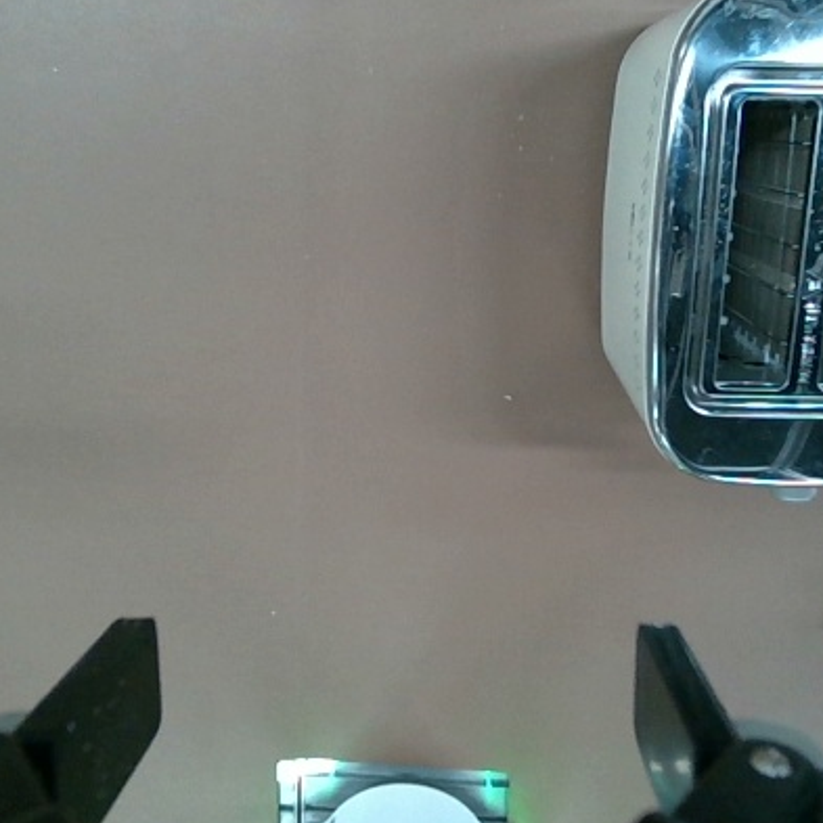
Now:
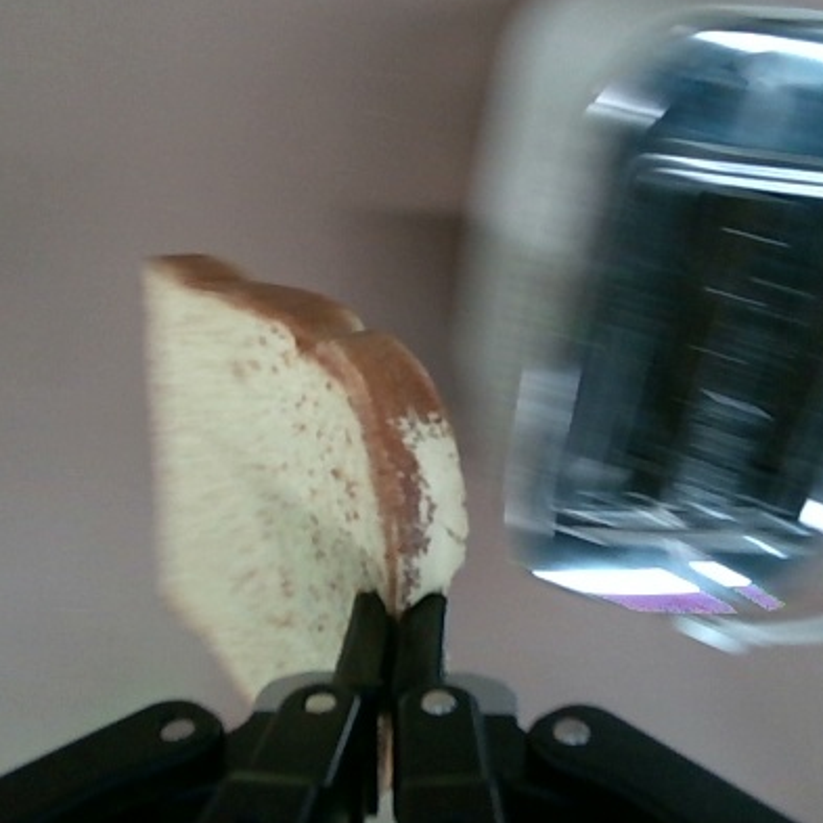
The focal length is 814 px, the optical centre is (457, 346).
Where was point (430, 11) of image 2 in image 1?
[550, 71]
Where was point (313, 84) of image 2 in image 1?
[469, 137]
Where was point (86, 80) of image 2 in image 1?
[308, 156]
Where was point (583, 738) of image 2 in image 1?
on the gripper
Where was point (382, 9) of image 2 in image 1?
[515, 74]
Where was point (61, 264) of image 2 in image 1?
[290, 300]
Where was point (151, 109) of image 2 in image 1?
[354, 172]
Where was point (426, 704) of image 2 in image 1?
on the gripper
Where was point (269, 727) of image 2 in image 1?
on the gripper
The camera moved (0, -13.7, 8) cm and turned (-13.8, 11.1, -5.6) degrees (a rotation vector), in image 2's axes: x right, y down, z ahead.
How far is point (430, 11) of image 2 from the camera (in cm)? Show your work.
In image 1: (550, 71)
Lens distortion: small
With the camera's turn undone = (550, 71) rotated by (13.8, -11.1, 5.6) degrees = (433, -165)
Parallax in y = -165 − 11 = -176 px
Pixels from centre = -165 − 346 = -511 px
Depth = (focal length × move down − pixels from centre × move ahead) / parallax = (814 × (-13.7) − (-511) × 8) / (-176) = (-11151.8 − (-4088)) / (-176) = -7063.8 / (-176) = 40.1 cm
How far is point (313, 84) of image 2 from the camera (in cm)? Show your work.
In image 1: (469, 137)
Lens distortion: small
With the camera's turn undone = (469, 137) rotated by (13.8, -11.1, 5.6) degrees = (336, -101)
Parallax in y = -101 − 84 = -185 px
Pixels from centre = -101 − 346 = -447 px
Depth = (focal length × move down − pixels from centre × move ahead) / parallax = (814 × (-13.7) − (-447) × 8) / (-185) = (-11151.8 − (-3576)) / (-185) = -7575.8 / (-185) = 41.0 cm
